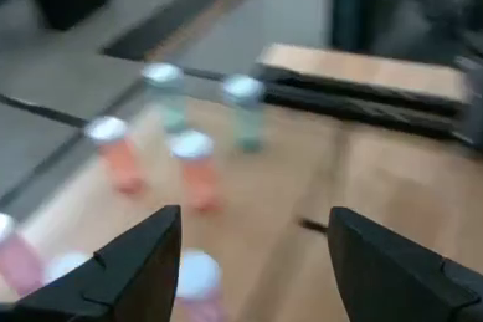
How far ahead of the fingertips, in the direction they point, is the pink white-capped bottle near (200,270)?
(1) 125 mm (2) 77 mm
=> (2) 77 mm
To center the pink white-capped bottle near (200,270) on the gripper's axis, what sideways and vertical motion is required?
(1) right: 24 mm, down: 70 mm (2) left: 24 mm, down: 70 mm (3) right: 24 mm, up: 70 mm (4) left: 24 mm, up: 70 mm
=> (2) left: 24 mm, down: 70 mm
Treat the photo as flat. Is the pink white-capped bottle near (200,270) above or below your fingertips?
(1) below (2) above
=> (1) below
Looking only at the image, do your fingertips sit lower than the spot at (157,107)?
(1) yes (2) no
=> (1) yes
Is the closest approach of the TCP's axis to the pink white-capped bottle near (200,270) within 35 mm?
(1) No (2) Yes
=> (1) No
